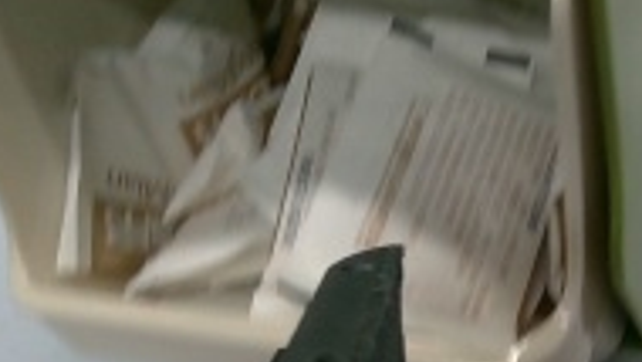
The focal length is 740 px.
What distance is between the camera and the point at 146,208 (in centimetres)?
19.1

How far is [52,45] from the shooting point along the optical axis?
0.186m

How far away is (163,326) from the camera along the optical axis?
0.164m

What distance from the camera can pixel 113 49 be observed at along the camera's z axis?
7.72 inches

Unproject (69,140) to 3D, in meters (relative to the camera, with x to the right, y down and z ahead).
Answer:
(-0.057, -0.009, 0.188)

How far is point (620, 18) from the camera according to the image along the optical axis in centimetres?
10.3

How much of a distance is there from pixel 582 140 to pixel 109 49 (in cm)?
13.0

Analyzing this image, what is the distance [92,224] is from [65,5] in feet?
0.166

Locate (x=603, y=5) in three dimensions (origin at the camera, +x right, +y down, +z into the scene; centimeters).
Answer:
(3.8, -2.4, 9.6)

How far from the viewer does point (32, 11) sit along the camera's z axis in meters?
0.183

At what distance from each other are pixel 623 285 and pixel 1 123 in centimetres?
13.5

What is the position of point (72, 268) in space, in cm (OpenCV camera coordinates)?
(-5.6, 2.1, 18.3)

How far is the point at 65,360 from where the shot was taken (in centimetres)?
25.6

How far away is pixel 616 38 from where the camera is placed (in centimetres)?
10.2

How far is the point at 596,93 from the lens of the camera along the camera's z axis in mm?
105

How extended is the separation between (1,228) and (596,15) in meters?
0.292
